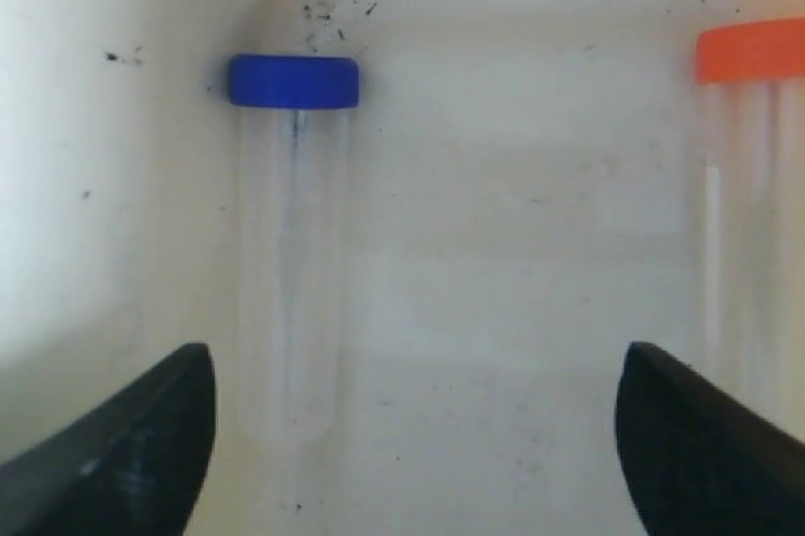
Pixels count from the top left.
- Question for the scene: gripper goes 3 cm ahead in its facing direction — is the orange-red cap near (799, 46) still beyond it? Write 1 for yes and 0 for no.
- 1
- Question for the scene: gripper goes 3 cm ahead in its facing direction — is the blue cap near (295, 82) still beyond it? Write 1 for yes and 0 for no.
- 1
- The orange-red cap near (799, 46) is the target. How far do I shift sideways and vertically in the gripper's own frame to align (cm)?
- 8.9 cm right, 5.5 cm up
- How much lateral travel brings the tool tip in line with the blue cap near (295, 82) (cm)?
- 3.2 cm left
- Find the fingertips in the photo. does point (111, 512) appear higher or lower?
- lower
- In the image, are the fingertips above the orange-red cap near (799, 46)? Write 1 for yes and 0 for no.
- 0
